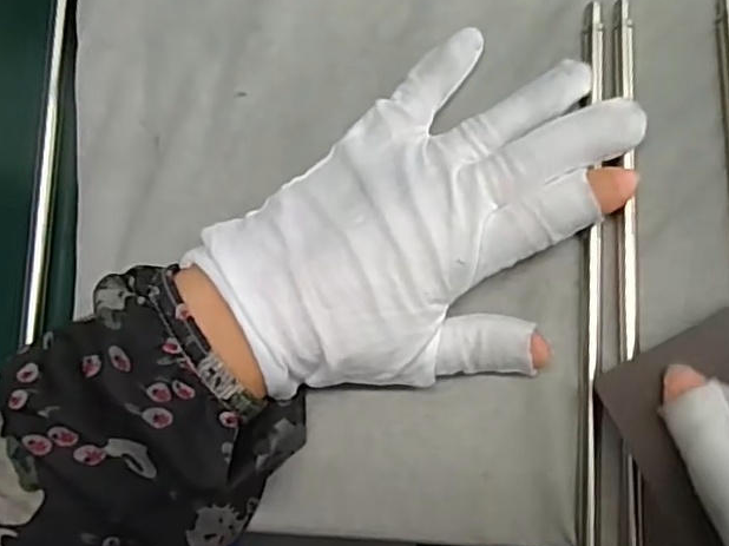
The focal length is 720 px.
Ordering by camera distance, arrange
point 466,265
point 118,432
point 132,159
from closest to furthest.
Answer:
point 118,432, point 466,265, point 132,159

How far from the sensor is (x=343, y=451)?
0.282m

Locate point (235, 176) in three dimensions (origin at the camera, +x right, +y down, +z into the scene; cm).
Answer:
(-5.4, -4.0, 31.4)

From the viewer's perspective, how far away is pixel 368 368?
0.254 m

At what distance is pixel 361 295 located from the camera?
0.249m

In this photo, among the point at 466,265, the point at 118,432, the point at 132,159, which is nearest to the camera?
the point at 118,432

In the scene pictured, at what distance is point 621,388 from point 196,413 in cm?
14.0

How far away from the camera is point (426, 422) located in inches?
10.92

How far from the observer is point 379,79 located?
305 millimetres

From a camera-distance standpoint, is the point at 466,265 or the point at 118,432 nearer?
the point at 118,432

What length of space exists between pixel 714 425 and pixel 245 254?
0.528 feet

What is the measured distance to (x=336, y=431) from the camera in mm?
284

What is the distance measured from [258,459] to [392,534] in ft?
0.210

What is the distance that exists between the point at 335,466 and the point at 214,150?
0.462 ft

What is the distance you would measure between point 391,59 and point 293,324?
125mm

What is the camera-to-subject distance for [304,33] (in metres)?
0.314

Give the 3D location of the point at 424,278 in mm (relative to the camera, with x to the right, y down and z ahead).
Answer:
(21, 2, 251)

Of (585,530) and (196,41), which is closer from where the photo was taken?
(585,530)

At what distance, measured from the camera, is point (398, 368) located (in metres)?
0.254

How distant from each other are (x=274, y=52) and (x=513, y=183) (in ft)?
0.401

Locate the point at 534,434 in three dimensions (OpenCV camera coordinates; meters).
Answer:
(0.064, 0.061, 0.266)

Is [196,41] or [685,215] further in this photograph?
[196,41]

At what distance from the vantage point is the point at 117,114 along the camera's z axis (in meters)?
0.321
